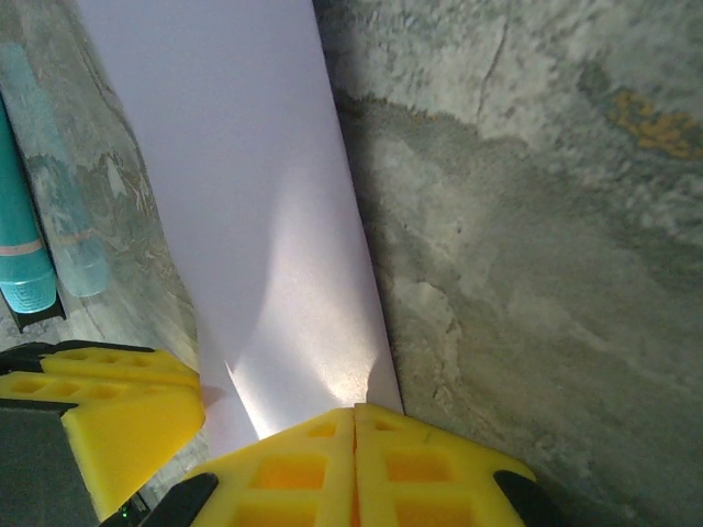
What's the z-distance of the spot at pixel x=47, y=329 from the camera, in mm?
roughly 632 mm

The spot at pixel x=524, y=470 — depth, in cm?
roughly 6.4 cm

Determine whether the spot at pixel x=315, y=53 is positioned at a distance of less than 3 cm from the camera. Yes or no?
no

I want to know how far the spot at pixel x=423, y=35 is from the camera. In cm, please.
roughly 5.8 cm

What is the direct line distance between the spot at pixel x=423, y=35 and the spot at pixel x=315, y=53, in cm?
roughly 2.1 cm

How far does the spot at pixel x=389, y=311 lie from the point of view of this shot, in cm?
roughly 7.9 cm

